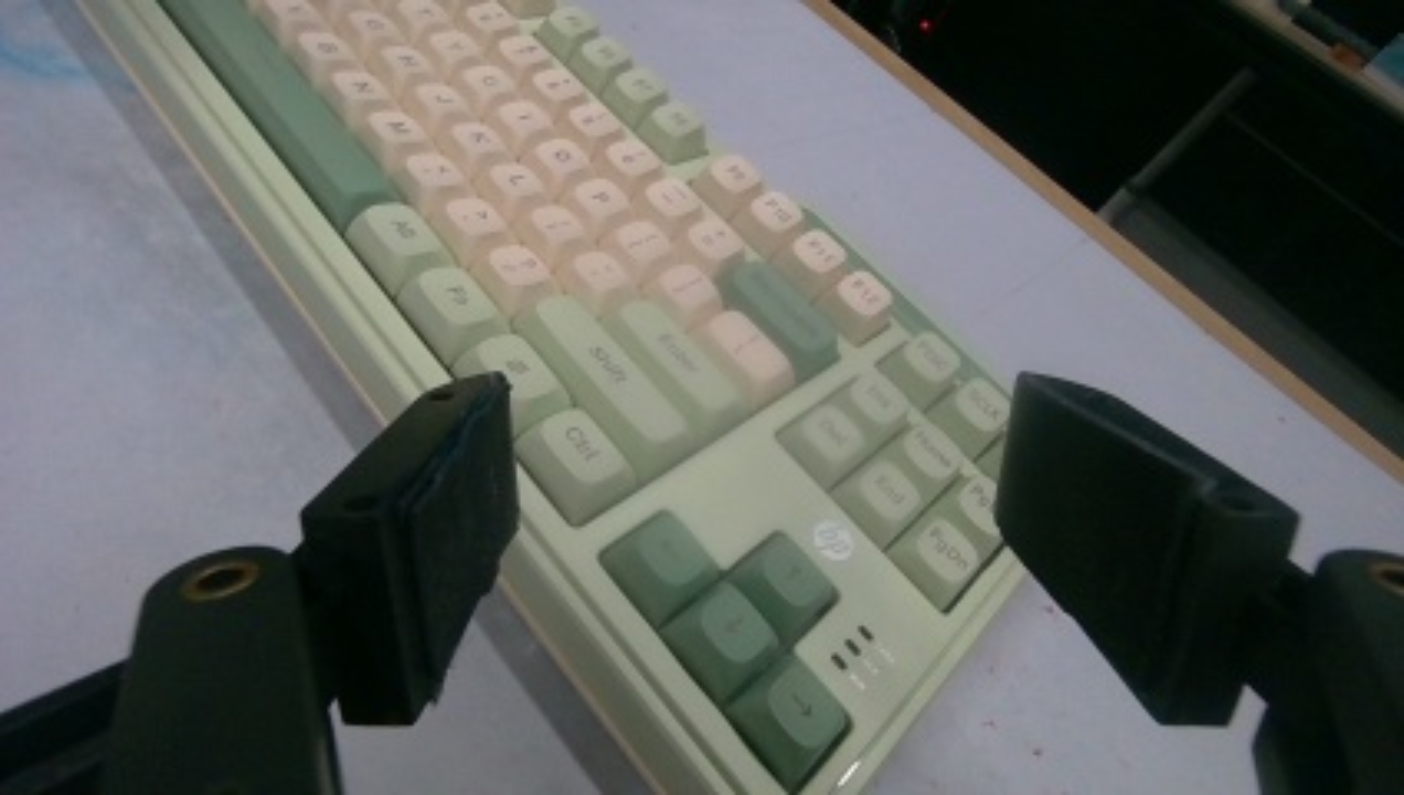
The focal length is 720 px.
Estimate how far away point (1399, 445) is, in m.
1.322
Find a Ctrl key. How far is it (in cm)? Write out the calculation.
Location: (571, 458)
Opposite edges: (541, 420), (609, 506)
Apparent span = sqrt((609 - 541)^2 + (506 - 420)^2) = 110 px
Actual span ≈ 2.3 cm
Distance = focal length * actual span / apparent span = 720 * 2.3 / 110 = 15.1 cm
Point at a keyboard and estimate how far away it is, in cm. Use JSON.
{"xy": [504, 216], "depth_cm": 19.2}
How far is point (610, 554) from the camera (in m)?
0.146
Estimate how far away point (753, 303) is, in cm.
19.5
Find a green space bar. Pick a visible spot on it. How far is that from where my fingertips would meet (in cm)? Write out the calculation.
Where the fingertips would meet: pixel (757, 439), depth ≈ 11.2 cm
Green space bar: pixel (342, 180), depth ≈ 17.5 cm
Ahead = object depth - fingertip depth = 17.5 - 11.2 = 6.3 cm
Right of the fingertips ≈ -9.6 cm
Down from the fingertips ≈ -5.9 cm
Distance = sqrt(ahead^2 + right^2 + down^2) = sqrt(6.3^2 + (-9.6)^2 + (-5.9)^2) = 12.9 cm
